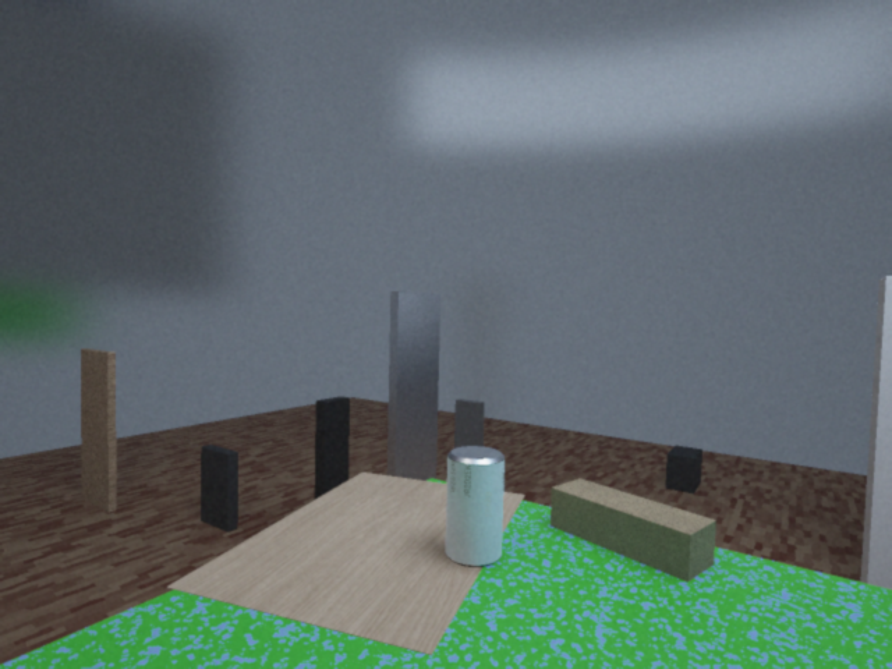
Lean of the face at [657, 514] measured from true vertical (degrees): 89°
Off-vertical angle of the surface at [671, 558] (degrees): 0°
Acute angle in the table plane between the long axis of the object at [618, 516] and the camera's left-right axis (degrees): 50°
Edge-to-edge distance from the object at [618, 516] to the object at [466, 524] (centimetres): 10.9 centimetres
